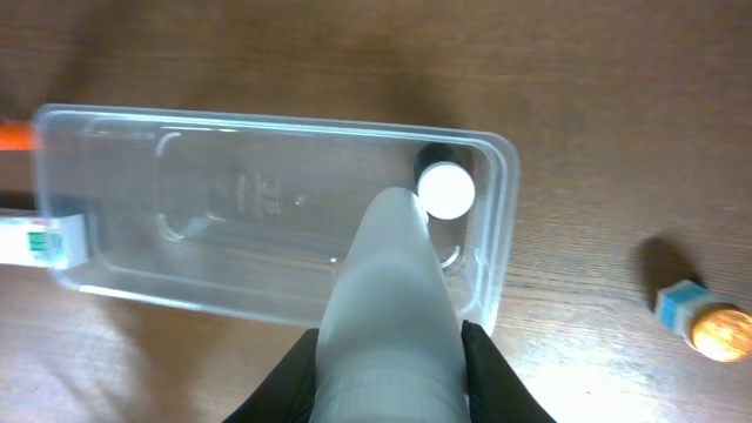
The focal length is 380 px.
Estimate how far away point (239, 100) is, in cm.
33.6
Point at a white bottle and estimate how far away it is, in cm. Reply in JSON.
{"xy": [390, 353], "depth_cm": 7.7}
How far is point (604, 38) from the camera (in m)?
0.282
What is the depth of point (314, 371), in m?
0.081
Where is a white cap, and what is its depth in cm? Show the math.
Position in the image: (444, 181)
Edge pixels: (425, 170), (466, 210)
Size in pixels = √((466 - 425)² + (210 - 170)²) = 57 px
Physical size ≈ 3.1 cm
Depth = focal length × physical size / size in pixels = 380 × 3.1 / 57 = 20.7 cm
